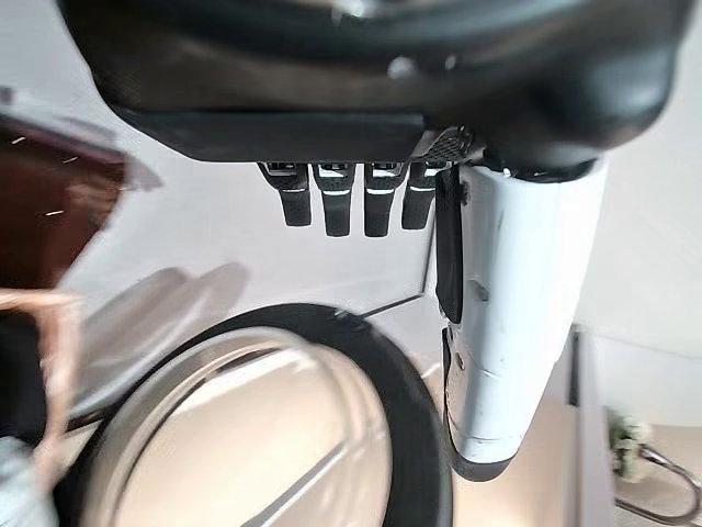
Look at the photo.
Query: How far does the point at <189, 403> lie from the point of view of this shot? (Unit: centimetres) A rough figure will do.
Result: Approximately 46 cm.
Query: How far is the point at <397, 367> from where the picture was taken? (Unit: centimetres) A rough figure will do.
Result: Around 40 cm.
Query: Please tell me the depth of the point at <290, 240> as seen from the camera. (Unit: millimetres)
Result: Roughly 917 mm.
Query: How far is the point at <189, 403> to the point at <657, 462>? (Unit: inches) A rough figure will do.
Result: Approximately 49 in.
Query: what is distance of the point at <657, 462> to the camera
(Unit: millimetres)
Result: It's 974 mm away.
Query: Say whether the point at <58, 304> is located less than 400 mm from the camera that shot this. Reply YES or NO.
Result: YES
